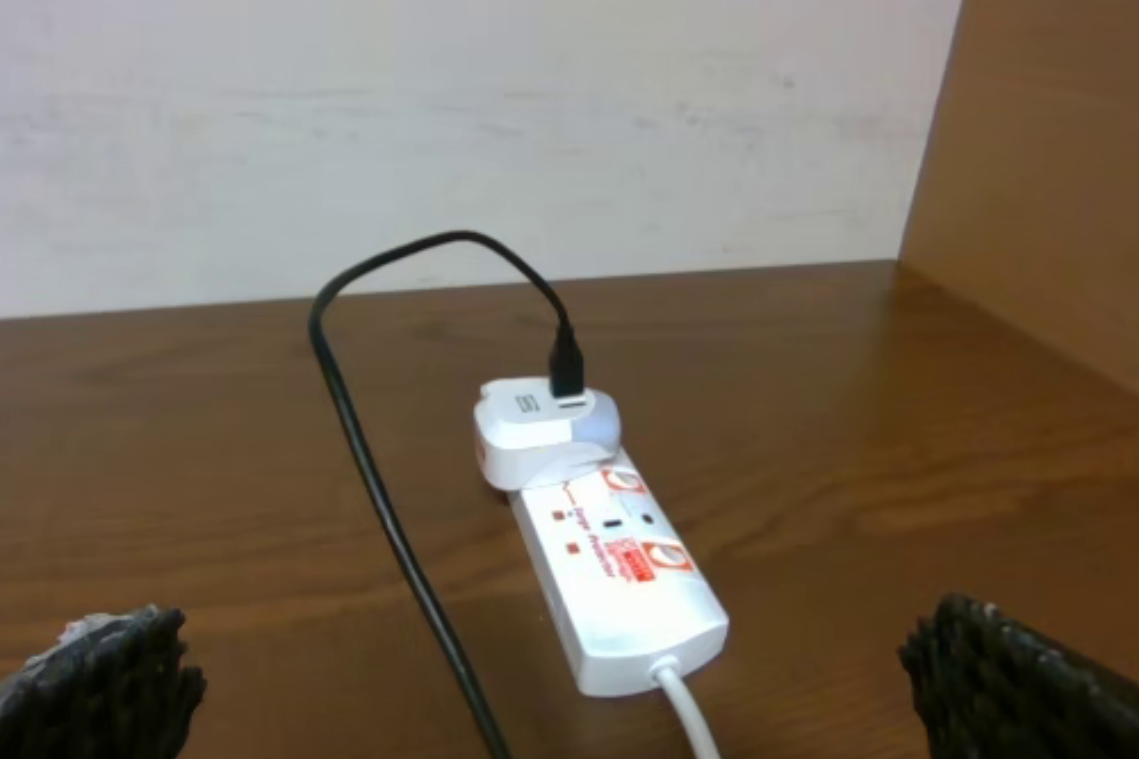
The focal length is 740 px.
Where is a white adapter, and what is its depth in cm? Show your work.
Pixel: (543, 434)
Edge pixels: (477, 434), (618, 434)
Span in the image = 618 - 477 = 141 px
True span ≈ 6.8 cm
Depth = focal length · true span / span in the image = 740 · 6.8 / 141 = 35.7 cm
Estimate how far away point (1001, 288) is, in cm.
60.5
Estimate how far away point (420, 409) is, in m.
0.459
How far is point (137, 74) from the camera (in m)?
0.495
